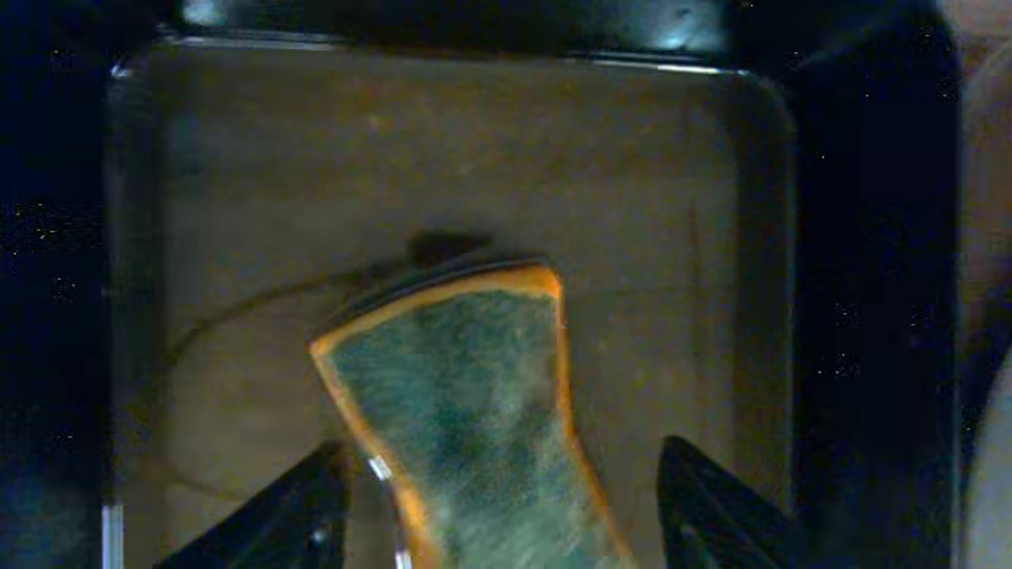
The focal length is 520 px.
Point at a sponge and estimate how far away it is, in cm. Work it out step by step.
Position in the image: (459, 402)
Endpoints: (369, 458), (572, 407)
Size in pixels = √((572 - 369)² + (458 - 407)²) = 209 px
Physical size ≈ 4.4 cm
Depth = focal length × physical size / size in pixels = 520 × 4.4 / 209 = 10.9 cm
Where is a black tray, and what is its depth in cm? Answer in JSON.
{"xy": [158, 237], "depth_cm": 12.3}
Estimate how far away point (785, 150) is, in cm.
14.3
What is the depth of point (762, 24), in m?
0.123
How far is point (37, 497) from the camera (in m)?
0.104
